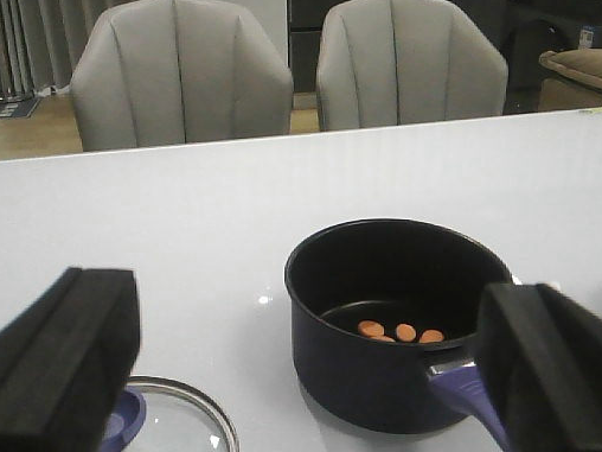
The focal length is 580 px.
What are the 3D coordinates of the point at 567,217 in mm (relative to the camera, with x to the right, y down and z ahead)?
(321, -10, 702)

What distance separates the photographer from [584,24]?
193.4 cm

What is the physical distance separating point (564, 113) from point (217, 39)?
768 millimetres

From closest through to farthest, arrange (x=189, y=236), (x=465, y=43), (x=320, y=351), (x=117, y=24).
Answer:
(x=320, y=351), (x=189, y=236), (x=117, y=24), (x=465, y=43)

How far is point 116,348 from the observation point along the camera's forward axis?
9.7cm

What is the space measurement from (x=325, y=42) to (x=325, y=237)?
3.095ft

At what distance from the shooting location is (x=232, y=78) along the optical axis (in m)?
1.34

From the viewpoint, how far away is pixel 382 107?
1434mm

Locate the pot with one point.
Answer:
(394, 318)

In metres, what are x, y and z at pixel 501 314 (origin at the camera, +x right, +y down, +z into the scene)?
(0.033, 0.015, 0.097)

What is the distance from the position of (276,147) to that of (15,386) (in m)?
0.85

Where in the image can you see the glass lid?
(174, 447)

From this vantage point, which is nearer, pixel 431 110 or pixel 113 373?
pixel 113 373

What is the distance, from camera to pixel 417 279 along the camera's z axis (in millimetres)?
518

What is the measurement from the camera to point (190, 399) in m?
0.45

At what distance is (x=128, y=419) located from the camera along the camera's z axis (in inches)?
14.68

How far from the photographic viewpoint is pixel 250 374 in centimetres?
47.5

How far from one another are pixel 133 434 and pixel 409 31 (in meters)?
1.26

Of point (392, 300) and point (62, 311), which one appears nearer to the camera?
point (62, 311)
